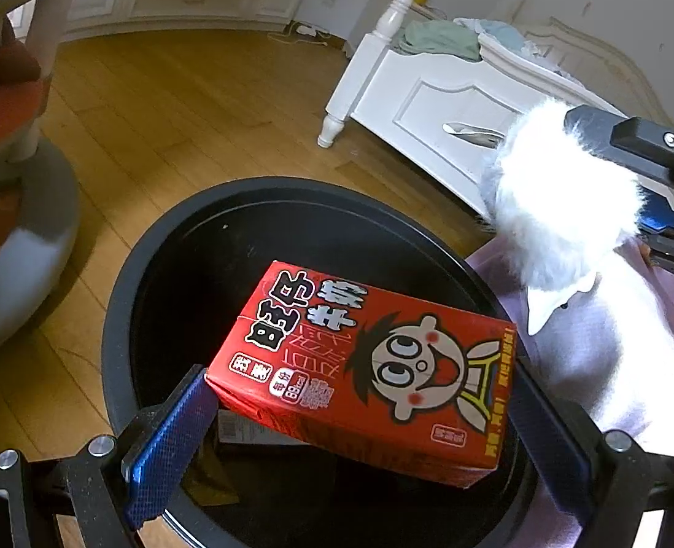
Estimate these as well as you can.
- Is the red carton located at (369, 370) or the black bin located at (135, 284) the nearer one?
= red carton
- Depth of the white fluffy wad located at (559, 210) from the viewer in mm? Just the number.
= 110
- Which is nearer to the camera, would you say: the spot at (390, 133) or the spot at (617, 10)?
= spot at (390, 133)
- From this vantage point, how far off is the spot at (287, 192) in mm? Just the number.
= 267
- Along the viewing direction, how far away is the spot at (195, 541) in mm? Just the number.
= 106
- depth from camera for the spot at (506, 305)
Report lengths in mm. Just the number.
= 279
